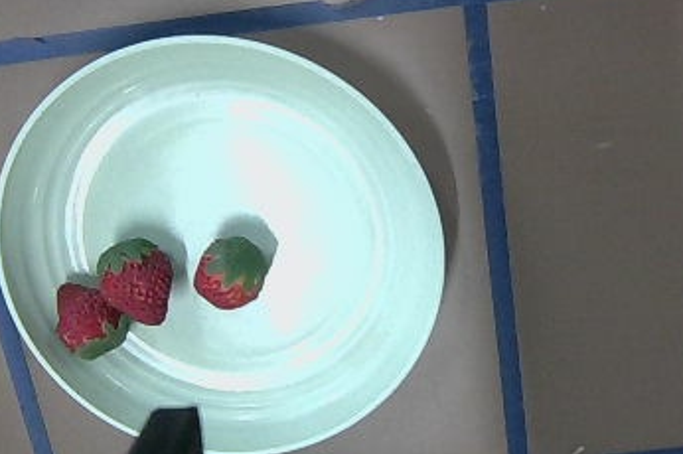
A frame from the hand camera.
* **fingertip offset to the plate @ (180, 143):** left by 11.9 cm, up by 1.2 cm, forward by 25.2 cm
